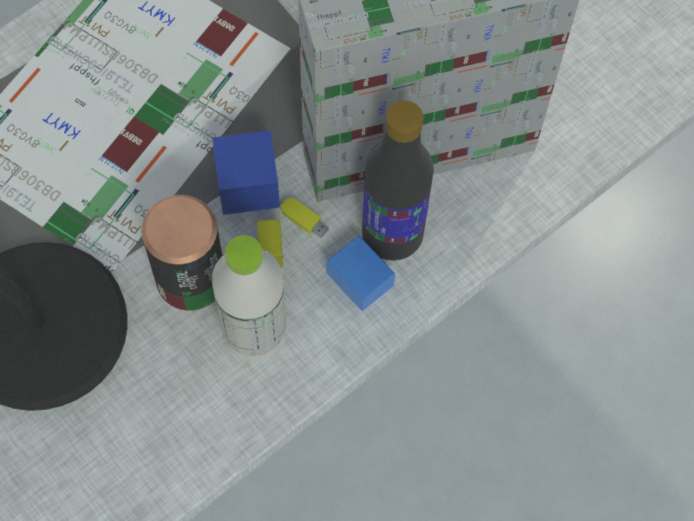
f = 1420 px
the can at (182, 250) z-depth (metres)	1.23
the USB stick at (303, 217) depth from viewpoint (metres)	1.36
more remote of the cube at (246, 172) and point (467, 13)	cube at (246, 172)
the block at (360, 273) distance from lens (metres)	1.32
